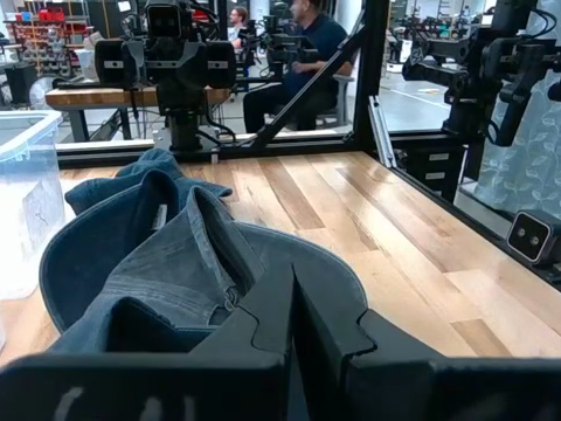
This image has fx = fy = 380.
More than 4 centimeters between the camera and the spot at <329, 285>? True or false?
True.
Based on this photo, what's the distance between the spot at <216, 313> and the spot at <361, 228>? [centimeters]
About 26.2 centimeters.
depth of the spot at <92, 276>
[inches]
About 13.4 inches.
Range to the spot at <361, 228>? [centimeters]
About 51.1 centimeters.
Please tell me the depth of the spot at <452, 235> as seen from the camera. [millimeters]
About 496 millimeters.
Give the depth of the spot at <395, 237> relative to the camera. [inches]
About 19.3 inches.
